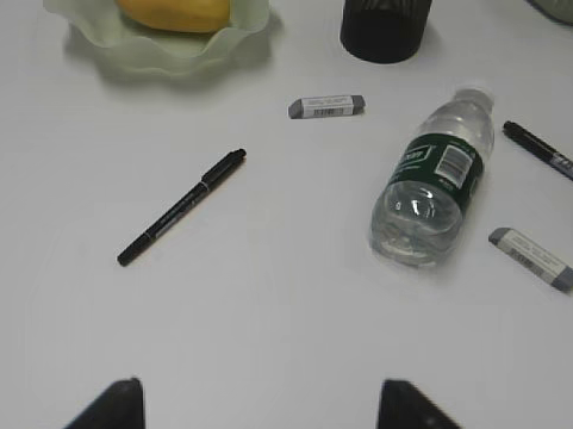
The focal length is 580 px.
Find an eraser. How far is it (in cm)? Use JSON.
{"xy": [534, 256], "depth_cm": 41.8}
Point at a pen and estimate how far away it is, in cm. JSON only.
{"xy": [213, 178], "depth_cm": 46.0}
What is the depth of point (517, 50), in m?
0.572
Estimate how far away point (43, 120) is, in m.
0.509
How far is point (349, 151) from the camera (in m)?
0.490
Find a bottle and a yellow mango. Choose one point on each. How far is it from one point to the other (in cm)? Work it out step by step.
Bottle: pixel (419, 211), depth ≈ 39.1 cm
Yellow mango: pixel (194, 17), depth ≈ 55.0 cm
Difference in the image plane ≈ 25.5 cm
Depth difference = 55.0 - 39.1 = 15.9 cm
Total distance = sqrt(difference in the image plane^2 + depth difference^2) = sqrt(25.5^2 + 15.9^2) = 30.1 cm
